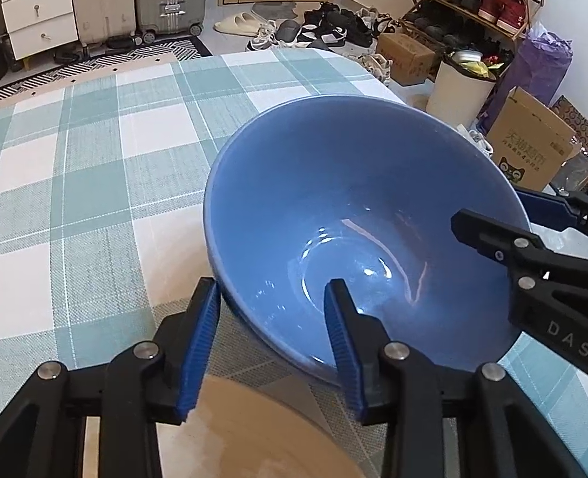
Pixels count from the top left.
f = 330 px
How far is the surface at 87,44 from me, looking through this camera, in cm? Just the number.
146
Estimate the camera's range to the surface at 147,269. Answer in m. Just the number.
0.26
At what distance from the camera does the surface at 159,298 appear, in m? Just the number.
0.25
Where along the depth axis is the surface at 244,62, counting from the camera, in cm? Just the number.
48
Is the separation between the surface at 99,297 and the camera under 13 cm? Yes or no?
No.
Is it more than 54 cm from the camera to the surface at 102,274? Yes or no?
No.
